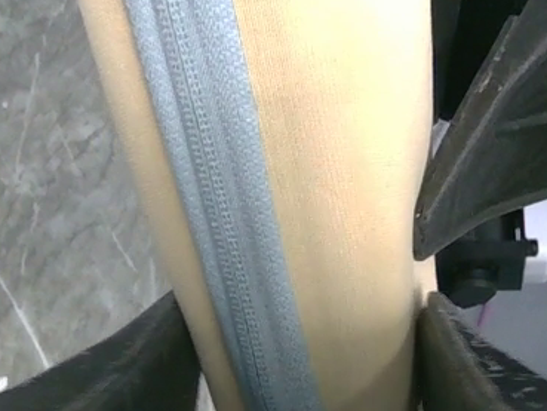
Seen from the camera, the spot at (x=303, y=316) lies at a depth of 109mm.
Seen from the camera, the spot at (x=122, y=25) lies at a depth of 92mm.
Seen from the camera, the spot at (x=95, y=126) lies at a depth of 454mm.
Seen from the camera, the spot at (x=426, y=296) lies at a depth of 131mm.
